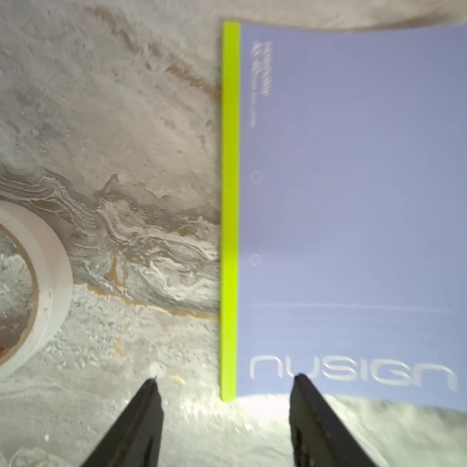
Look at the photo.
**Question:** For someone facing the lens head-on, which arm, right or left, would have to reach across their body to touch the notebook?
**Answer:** right

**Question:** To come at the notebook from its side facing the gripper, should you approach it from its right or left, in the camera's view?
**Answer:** left

